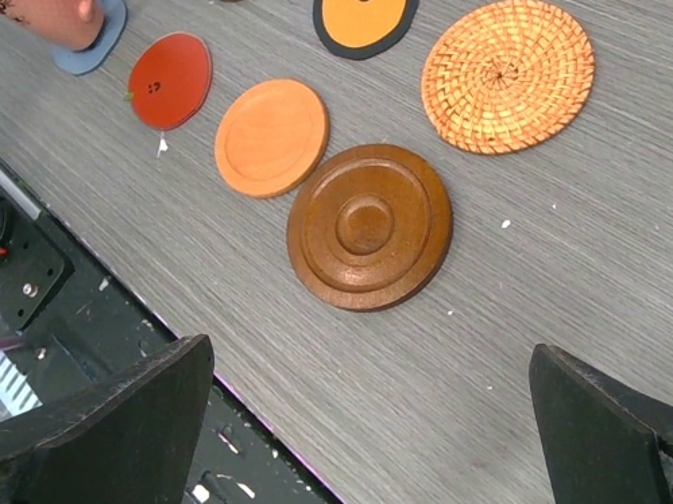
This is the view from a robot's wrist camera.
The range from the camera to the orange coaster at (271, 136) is 41.5 centimetres.
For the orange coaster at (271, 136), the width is 9.0 centimetres.
